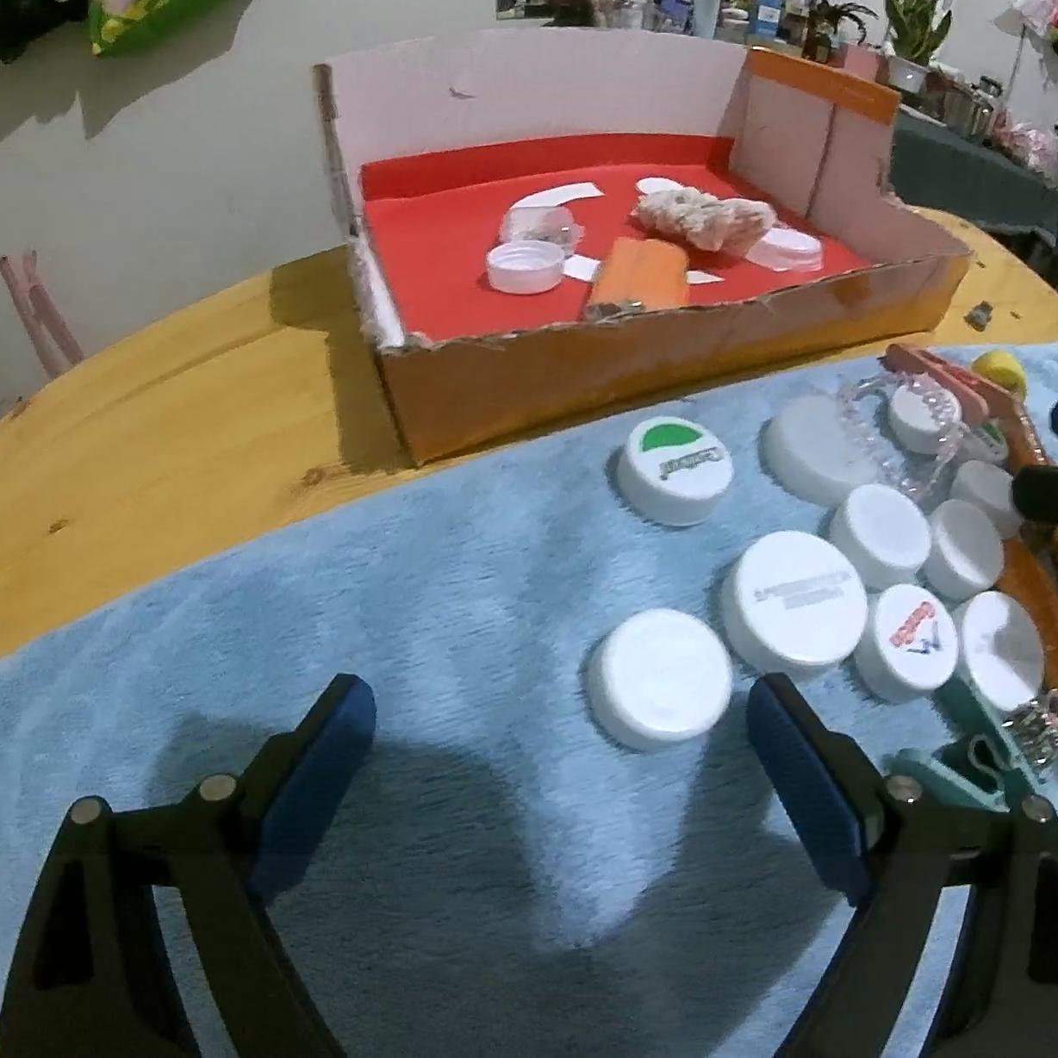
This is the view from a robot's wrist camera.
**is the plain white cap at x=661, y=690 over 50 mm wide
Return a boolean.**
false

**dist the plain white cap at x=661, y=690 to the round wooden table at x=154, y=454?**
approximately 21.3 cm

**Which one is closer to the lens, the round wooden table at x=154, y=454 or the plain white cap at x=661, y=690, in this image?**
the plain white cap

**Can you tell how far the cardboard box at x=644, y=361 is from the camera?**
approximately 15.3 cm

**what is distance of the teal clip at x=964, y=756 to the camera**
approximately 10.0 cm

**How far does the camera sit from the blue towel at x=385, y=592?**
approximately 13.5 cm

